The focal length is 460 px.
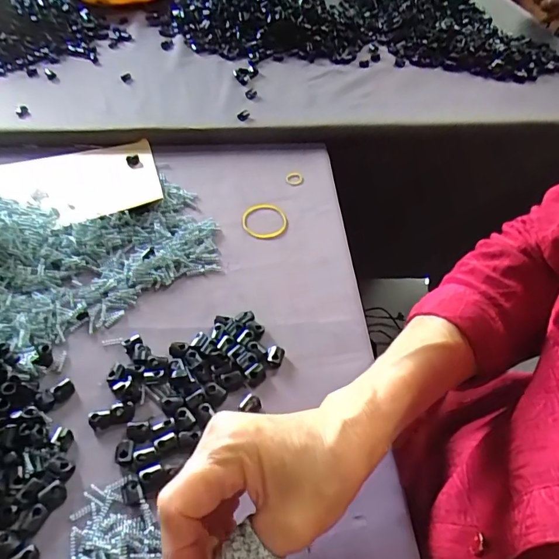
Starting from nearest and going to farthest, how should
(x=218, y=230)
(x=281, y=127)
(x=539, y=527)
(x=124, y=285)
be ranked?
(x=539, y=527) → (x=124, y=285) → (x=218, y=230) → (x=281, y=127)

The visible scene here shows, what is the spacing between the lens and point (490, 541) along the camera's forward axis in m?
0.263

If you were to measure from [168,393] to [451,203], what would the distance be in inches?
21.63

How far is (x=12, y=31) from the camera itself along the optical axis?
707 millimetres

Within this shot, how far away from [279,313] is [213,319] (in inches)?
2.16

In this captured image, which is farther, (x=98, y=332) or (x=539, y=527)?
(x=98, y=332)

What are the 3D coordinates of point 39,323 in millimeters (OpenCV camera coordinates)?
(-191, 35, 369)

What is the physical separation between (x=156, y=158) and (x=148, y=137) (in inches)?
1.49

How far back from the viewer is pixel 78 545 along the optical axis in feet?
0.864

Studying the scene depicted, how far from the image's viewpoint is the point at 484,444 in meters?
0.308

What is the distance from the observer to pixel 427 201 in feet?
2.281

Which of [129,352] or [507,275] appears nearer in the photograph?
[507,275]

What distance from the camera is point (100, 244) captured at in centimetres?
43.0

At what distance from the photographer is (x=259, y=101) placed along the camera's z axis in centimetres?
61.5

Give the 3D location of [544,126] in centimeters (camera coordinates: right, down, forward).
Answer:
(37.0, -21.4, 64.7)

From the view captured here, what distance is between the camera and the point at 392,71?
694 millimetres

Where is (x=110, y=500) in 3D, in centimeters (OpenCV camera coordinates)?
(-10.3, 13.5, 28.2)

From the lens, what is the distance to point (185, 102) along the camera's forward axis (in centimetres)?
63.8

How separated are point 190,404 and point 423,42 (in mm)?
656

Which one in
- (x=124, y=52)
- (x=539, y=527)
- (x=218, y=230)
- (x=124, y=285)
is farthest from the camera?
(x=124, y=52)

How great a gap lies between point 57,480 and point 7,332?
131 mm

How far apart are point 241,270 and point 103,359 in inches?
5.49

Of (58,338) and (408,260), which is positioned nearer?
(58,338)
